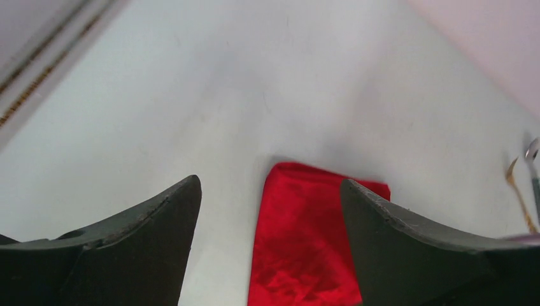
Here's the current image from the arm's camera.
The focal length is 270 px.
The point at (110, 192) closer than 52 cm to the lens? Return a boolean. True
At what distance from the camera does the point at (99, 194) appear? Approx. 34.2 cm.
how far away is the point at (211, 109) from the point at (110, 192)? Approx. 17.4 cm.
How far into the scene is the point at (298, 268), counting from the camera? Approx. 42.1 cm.
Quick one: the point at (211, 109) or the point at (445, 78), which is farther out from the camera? The point at (445, 78).
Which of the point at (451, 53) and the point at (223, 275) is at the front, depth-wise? The point at (223, 275).
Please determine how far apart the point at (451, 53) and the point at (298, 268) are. Approx. 58.5 cm.
